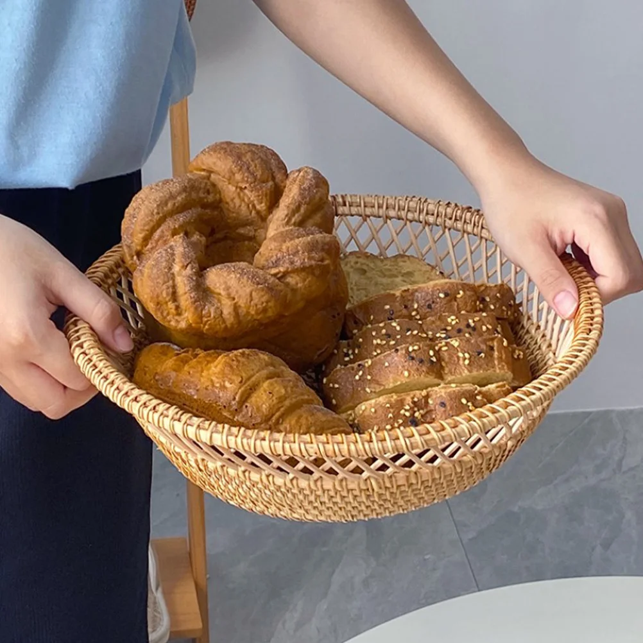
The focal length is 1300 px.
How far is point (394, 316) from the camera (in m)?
1.059
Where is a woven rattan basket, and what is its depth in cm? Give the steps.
Pixel: (375, 454)
Opposite edges: (151, 434), (599, 330)
Size in pixels = sqrt((599 - 151)^2 + (434 - 330)^2) = 460 px
Real size ≈ 31.0 cm
Distance = focal length * real size / size in pixels = 1300 * 31.0 / 460 = 87.6 cm
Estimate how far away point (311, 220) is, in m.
1.015
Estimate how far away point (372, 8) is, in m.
1.100
